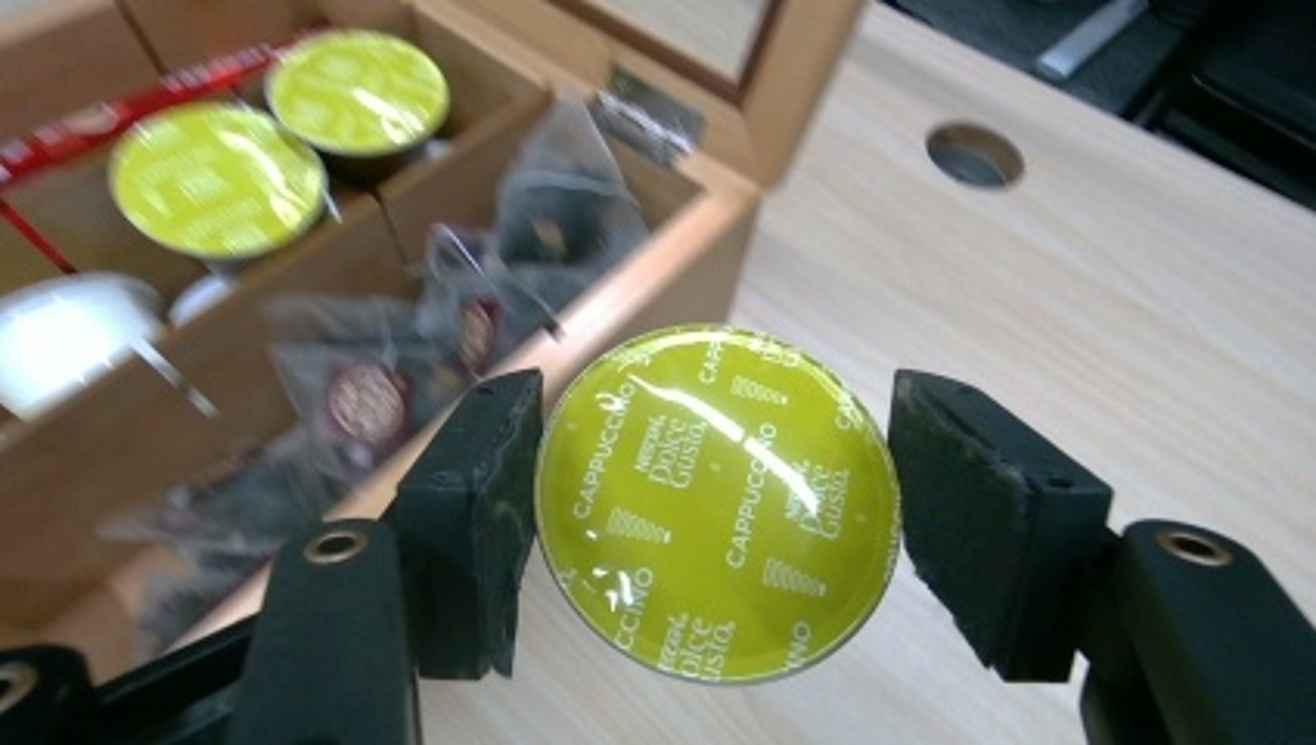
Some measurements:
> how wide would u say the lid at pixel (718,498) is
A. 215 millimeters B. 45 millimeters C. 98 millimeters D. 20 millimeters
B
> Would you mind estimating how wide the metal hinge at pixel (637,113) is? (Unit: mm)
19 millimeters
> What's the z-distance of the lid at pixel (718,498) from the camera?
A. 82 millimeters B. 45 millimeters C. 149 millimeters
A
